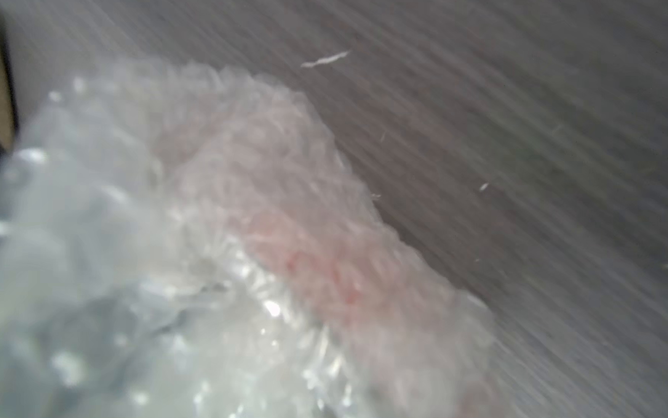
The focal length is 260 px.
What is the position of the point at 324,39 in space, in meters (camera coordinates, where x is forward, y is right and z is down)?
(0.109, -0.004, -0.067)

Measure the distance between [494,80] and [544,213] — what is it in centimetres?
4.6

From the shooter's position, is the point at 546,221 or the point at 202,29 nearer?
the point at 546,221

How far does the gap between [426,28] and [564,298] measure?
0.336 ft

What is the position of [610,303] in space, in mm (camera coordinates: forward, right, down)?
(85, 93, 29)

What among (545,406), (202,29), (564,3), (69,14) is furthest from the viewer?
(69,14)

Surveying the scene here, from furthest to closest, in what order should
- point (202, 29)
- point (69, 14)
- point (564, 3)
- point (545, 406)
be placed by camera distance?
point (69, 14)
point (202, 29)
point (545, 406)
point (564, 3)

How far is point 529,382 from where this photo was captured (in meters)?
0.104

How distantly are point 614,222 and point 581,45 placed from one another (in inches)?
2.02

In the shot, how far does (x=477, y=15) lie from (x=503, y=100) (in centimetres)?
2.7

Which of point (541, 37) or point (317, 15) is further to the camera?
point (317, 15)

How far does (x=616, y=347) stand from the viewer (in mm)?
87

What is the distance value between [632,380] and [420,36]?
13.3 centimetres

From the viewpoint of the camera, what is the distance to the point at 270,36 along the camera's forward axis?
0.393ft

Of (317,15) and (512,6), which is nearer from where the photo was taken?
(512,6)

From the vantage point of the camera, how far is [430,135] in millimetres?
99

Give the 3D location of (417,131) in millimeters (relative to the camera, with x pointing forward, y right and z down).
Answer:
(100, 33, -28)

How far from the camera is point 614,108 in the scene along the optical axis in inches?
2.91

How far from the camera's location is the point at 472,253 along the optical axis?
0.335ft

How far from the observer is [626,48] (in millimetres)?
70

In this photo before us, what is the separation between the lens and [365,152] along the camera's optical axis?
0.368 feet

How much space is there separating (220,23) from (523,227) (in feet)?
0.535

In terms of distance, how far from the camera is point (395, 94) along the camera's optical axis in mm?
101
